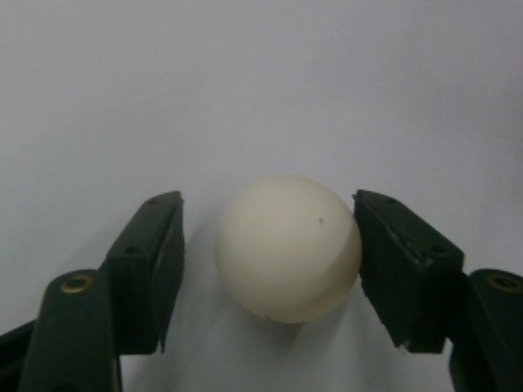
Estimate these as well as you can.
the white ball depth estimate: 3 inches.
